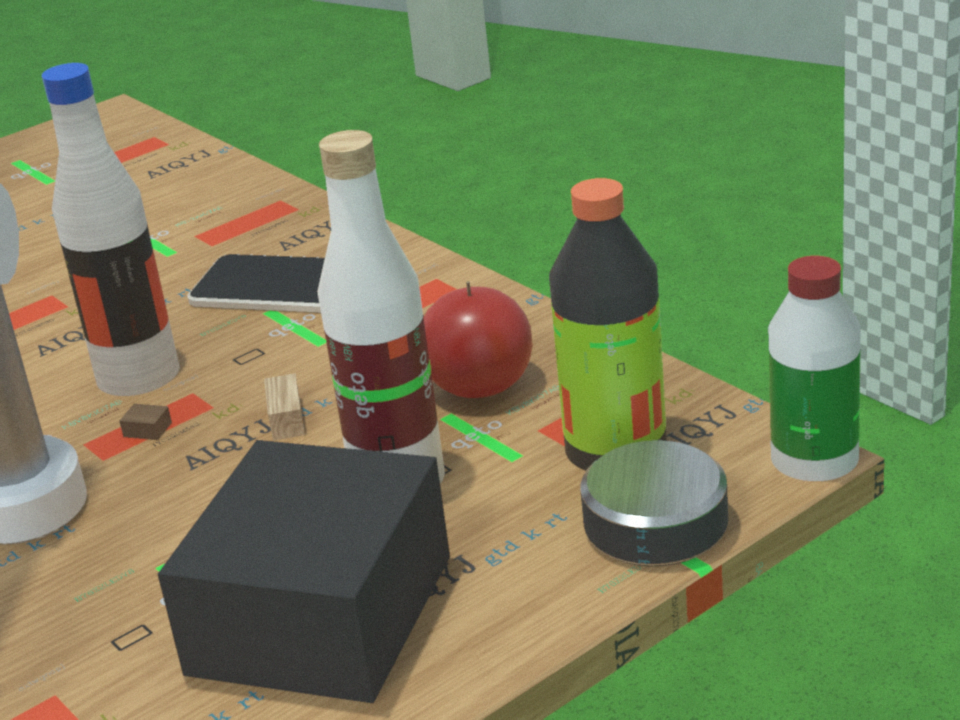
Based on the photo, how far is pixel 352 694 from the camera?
0.89 metres

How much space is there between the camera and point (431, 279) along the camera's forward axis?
129.7 centimetres

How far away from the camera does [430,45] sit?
11.989ft

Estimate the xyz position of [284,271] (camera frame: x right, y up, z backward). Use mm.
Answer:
(-152, 69, -1315)

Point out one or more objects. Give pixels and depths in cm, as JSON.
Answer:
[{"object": "block", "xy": [284, 407], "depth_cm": 111.9}, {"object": "bottle", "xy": [814, 375], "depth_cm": 98.4}]

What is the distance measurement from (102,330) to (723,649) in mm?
1086

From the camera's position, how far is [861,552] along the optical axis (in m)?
2.16

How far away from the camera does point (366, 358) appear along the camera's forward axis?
0.99m

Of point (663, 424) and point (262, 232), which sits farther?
point (262, 232)

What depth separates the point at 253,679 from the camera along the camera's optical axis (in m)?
0.91

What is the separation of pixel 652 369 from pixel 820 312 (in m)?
0.11

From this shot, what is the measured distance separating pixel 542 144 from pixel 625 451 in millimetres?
2402

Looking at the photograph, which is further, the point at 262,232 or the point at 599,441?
the point at 262,232

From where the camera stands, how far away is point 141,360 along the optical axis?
46.50 inches

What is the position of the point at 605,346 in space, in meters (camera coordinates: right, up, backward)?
(0.074, 0.008, -1.002)

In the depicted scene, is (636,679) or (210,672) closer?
(210,672)

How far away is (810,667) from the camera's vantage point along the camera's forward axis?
6.511ft

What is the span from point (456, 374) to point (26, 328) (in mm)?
383
